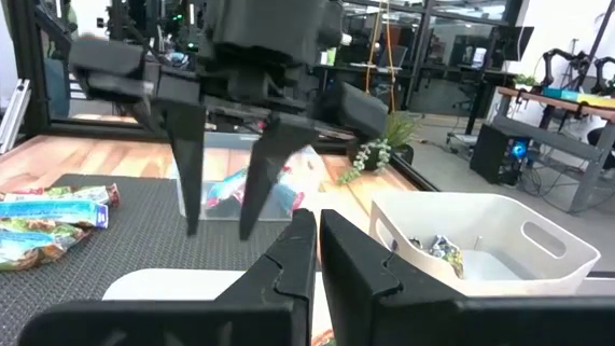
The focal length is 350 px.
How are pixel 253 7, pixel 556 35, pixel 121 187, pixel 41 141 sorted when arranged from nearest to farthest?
1. pixel 253 7
2. pixel 121 187
3. pixel 41 141
4. pixel 556 35

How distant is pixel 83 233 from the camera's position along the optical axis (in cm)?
37.1

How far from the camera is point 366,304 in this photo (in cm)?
6.3

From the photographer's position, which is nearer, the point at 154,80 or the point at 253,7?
the point at 253,7

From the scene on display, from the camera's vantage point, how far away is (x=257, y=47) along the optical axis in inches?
6.35

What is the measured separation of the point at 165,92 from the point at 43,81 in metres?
0.624

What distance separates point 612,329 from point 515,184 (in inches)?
141.40

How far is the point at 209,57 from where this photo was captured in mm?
187

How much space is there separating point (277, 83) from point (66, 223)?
315mm

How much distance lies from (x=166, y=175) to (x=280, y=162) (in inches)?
16.46

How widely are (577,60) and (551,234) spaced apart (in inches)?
155.17

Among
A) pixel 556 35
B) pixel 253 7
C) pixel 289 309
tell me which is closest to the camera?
pixel 289 309

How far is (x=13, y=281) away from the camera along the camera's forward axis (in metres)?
0.306

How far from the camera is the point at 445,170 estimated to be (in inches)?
127.23

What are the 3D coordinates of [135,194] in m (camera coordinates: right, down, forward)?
(-0.249, 0.031, 0.494)

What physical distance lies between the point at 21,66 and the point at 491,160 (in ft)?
10.744

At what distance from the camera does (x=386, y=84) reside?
4.182 metres

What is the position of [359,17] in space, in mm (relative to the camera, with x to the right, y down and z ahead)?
(575, -1739, 3931)

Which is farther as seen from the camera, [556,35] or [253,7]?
[556,35]

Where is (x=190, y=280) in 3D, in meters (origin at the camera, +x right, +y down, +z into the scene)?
(-0.080, 0.073, 0.234)

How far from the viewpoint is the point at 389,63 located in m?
4.101

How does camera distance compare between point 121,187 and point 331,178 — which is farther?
point 331,178

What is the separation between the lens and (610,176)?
3.045m
